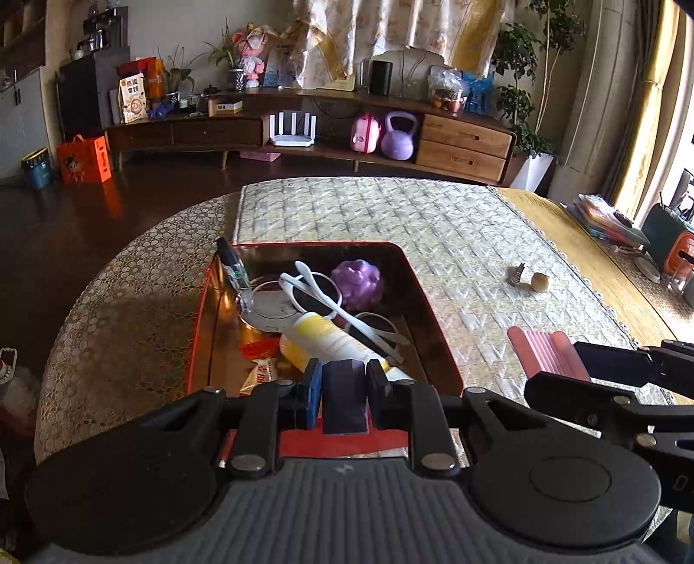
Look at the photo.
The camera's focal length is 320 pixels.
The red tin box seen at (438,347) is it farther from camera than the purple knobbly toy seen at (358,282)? No.
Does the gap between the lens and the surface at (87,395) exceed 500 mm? No.
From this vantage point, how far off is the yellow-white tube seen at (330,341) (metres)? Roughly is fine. Maybe 0.23 m.
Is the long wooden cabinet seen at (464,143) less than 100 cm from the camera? No.
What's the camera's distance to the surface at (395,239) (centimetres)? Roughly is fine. Its depth is about 44 cm.
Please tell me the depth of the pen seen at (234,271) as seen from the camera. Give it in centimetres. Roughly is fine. The depth is 28 cm.
